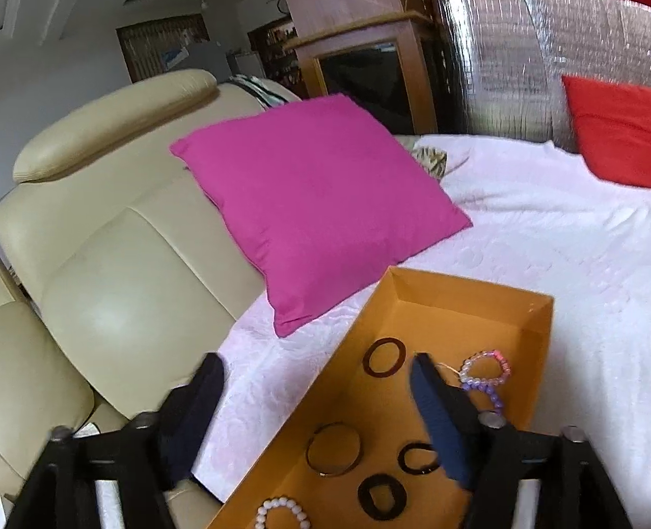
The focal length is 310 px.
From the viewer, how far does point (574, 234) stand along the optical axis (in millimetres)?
430

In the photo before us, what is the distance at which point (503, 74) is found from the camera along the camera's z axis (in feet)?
2.586

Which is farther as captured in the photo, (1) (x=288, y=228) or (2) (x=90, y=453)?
(1) (x=288, y=228)

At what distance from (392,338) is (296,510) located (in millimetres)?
223

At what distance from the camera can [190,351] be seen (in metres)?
0.409

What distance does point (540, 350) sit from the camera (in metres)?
0.260

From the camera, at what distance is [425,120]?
0.870m

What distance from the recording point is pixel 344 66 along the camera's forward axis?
870 millimetres

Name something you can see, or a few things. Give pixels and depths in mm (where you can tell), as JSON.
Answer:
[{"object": "cream leather sofa", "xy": [112, 263], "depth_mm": 391}, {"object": "brown bangle", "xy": [384, 357]}, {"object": "white bead bracelet", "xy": [285, 528]}, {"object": "thin metal bangle", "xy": [333, 449]}, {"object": "orange open box", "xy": [473, 294], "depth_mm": 323}, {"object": "magenta cushion", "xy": [321, 202], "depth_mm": 436}]

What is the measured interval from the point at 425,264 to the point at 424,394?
1.319 feet

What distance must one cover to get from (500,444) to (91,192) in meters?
0.624

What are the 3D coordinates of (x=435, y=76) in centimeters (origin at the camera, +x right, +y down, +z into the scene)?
(36.5, -62.1, 85.3)

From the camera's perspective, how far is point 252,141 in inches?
17.83

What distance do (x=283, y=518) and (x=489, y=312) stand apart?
0.315m

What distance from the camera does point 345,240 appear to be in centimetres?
42.8

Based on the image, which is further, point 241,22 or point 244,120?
point 241,22

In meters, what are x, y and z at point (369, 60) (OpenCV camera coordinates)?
(0.139, -0.634, 0.817)

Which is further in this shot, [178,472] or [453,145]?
[453,145]
